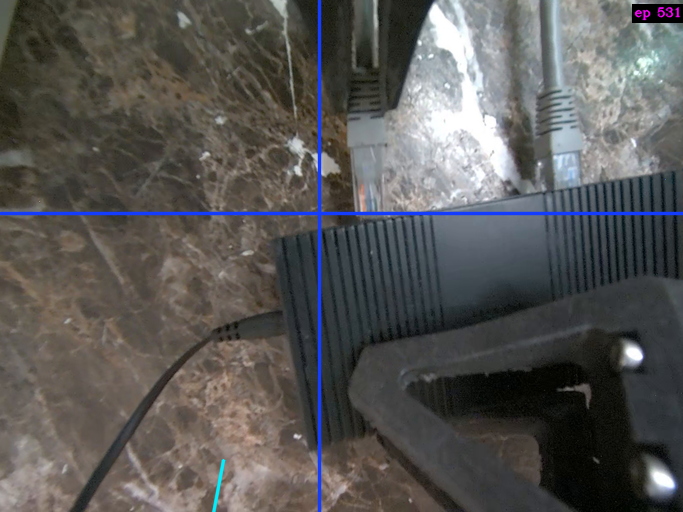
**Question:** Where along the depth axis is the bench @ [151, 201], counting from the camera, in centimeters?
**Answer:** 11.2 cm.

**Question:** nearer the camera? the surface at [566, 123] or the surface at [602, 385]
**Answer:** The surface at [602, 385].

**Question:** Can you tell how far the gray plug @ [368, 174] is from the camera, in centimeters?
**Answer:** 9.6 cm.

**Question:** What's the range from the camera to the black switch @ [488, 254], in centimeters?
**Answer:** 9.0 cm.

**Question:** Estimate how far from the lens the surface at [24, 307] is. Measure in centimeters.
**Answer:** 11.5 cm.

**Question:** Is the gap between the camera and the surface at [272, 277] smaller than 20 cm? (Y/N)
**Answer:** Y.

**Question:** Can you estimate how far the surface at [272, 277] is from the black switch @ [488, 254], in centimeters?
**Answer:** 8.0 cm.

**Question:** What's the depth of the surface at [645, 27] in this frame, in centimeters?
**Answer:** 11.1 cm.

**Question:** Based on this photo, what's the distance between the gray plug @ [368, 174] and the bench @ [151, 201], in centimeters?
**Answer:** 8.1 cm.

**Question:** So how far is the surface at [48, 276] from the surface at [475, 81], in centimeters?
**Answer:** 17.6 cm.

